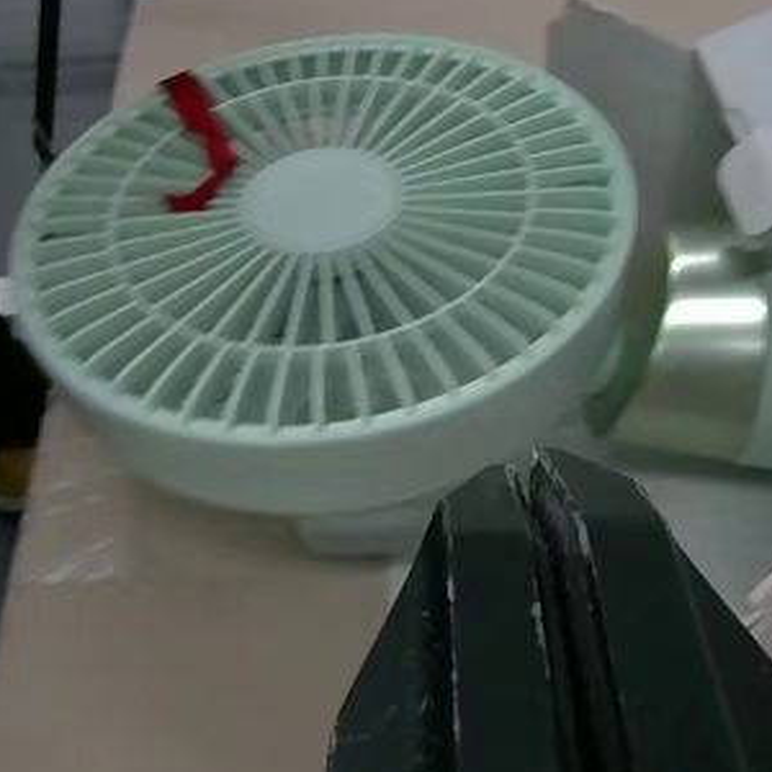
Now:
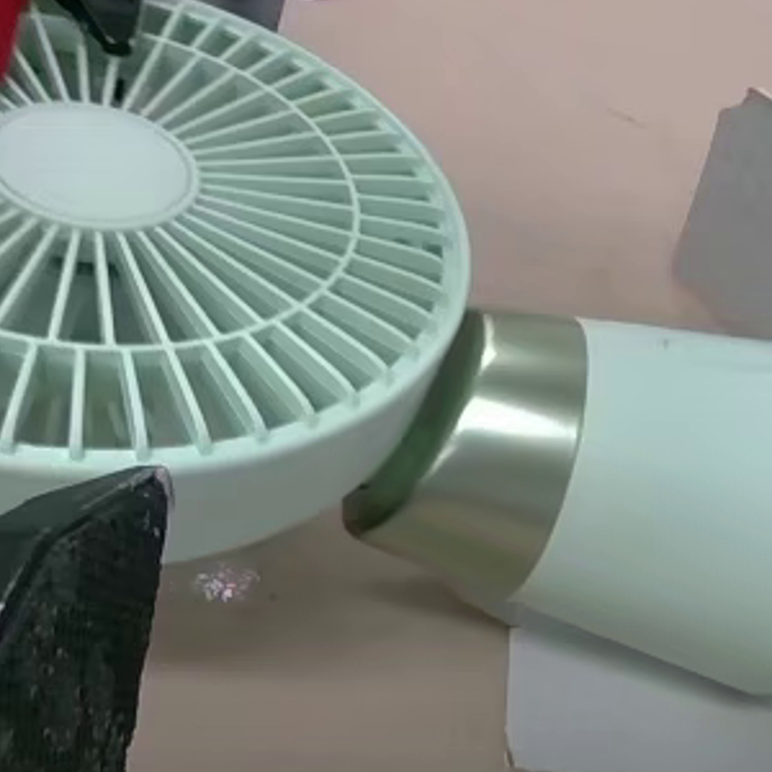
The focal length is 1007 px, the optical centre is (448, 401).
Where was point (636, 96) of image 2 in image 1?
[496, 28]
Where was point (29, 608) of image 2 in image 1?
on the gripper
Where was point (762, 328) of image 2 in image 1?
hidden
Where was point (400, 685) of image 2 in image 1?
[284, 621]
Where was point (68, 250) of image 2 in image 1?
moved
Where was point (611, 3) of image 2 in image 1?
out of view
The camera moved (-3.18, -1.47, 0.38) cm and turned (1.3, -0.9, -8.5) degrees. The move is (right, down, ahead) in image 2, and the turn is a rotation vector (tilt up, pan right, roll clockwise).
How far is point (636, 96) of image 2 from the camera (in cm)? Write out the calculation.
In image 1: (496, 28)
Lens distortion: small
With the camera's turn undone = (496, 28) rotated by (-1.3, 0.9, 8.5) degrees = (564, 65)
Shift in x = 564 − 636 = -72 px
Pixels from centre = 564 − 448 = 116 px
Depth = (focal length × move right − pixels from centre × move ahead) ÷ shift = (1007 × (-3.18) − 116 × 0.38) ÷ (-72) = (-3202.26 − 44.08) ÷ (-72) = -3246.34 ÷ (-72) = 45.1 cm
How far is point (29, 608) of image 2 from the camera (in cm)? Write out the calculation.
In image 1: it moves with the camera, so can't triangulate
Depth by eye ≈ 6.8 cm
